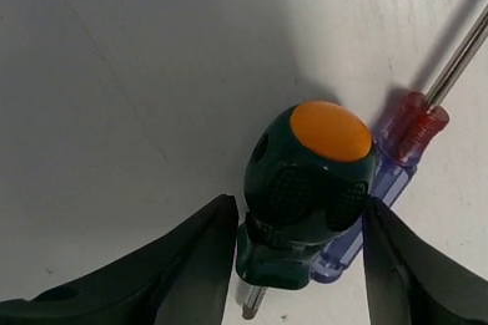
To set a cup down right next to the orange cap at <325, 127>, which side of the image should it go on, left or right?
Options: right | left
right
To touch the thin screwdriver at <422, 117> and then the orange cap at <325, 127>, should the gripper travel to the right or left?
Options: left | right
left
